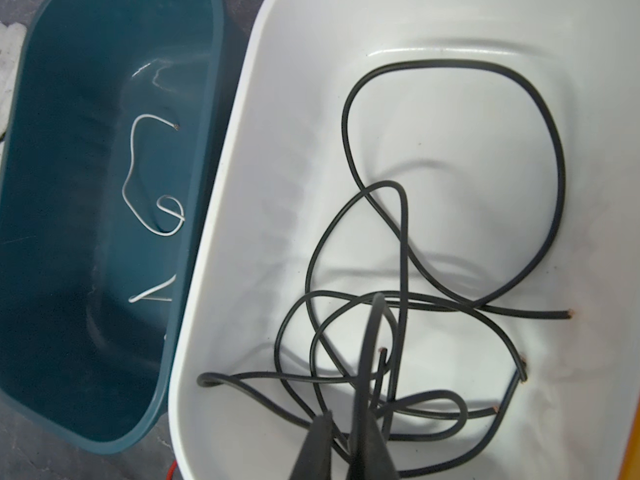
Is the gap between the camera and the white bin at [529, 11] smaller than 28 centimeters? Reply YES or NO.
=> YES
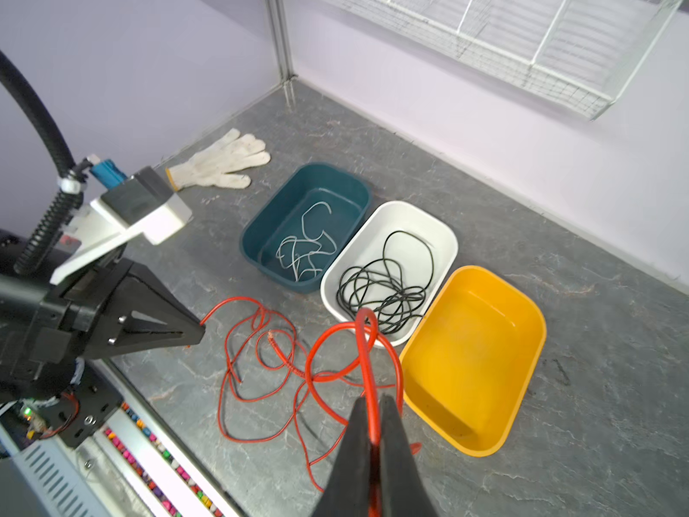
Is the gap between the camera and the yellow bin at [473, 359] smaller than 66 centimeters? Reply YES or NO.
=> YES
